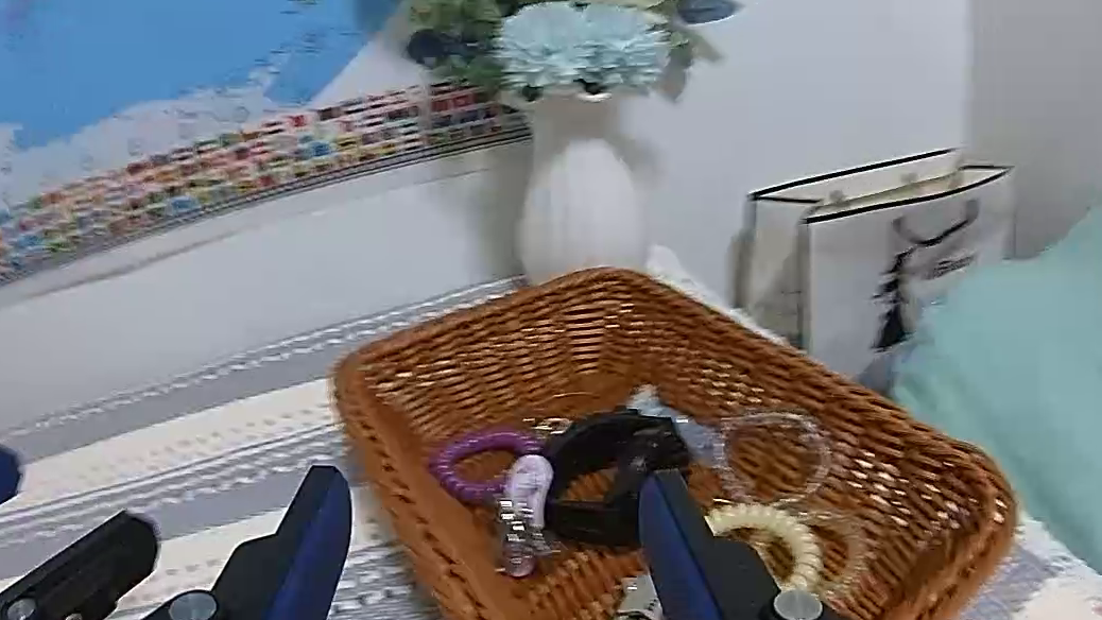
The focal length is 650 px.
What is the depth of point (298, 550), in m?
0.093
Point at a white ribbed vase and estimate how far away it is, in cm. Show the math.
Position in the image: (581, 218)
Edge pixels: (526, 190), (634, 177)
Apparent size = √((634 - 526)² + (190 - 177)²) = 109 px
Physical size ≈ 7.4 cm
Depth = focal length × physical size / apparent size = 650 × 7.4 / 109 = 44.1 cm
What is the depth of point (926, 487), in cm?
21.0
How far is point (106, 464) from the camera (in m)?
0.397
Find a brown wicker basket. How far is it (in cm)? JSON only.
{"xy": [568, 347], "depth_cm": 39.7}
